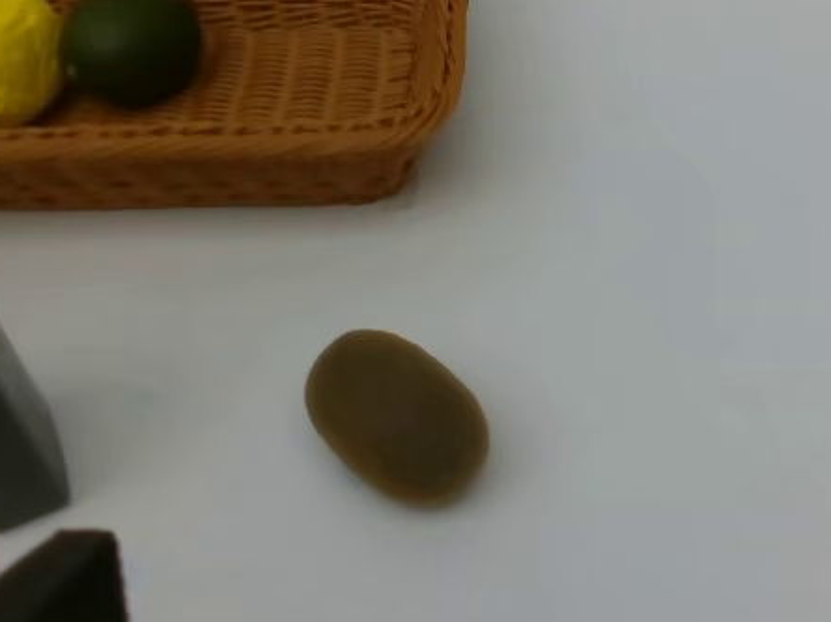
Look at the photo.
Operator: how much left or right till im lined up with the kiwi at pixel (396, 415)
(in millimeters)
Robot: For the kiwi at pixel (396, 415): 34 mm left.
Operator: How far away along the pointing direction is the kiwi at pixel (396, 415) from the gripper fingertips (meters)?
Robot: 0.276 m from the fingertips.
